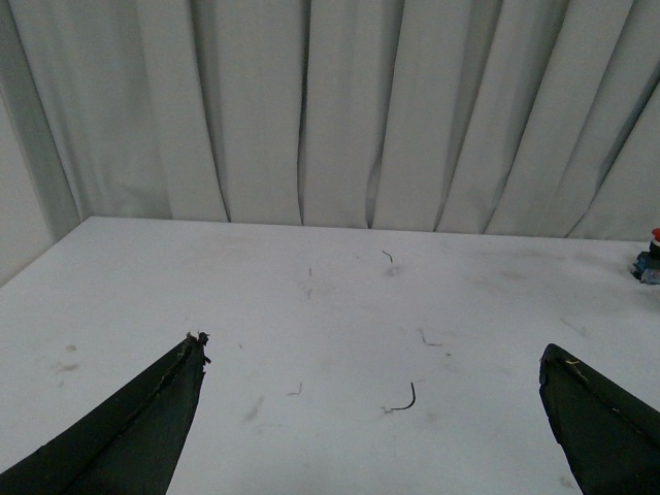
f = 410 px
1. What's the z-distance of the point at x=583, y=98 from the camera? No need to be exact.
approx. 21 in
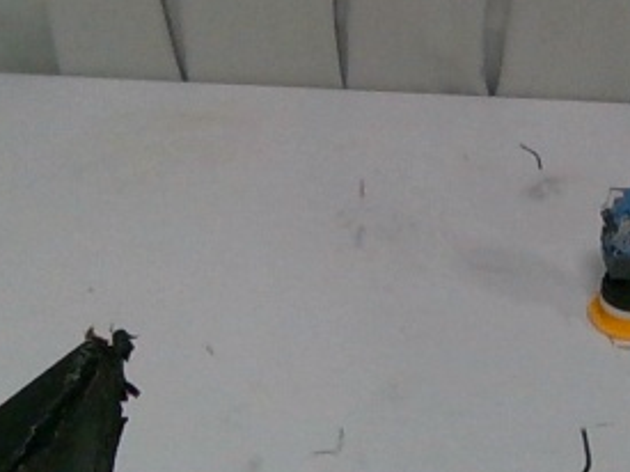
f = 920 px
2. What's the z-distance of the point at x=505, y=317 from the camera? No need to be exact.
approx. 19 in
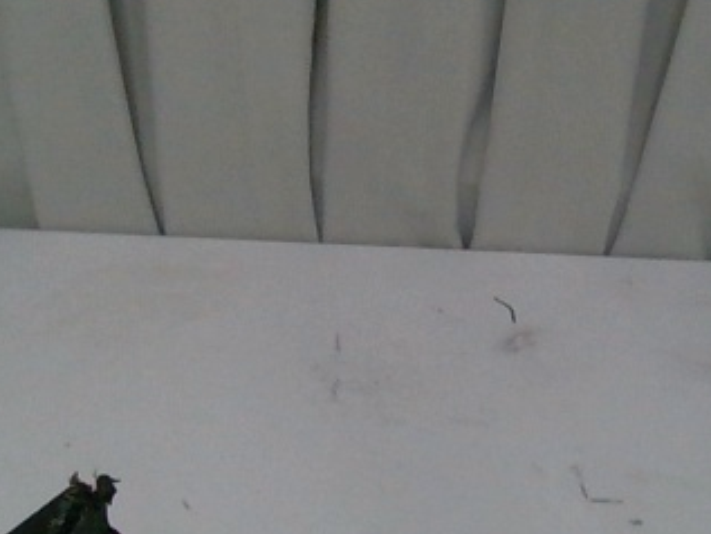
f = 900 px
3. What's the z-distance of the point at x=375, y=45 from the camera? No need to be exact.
approx. 24 in
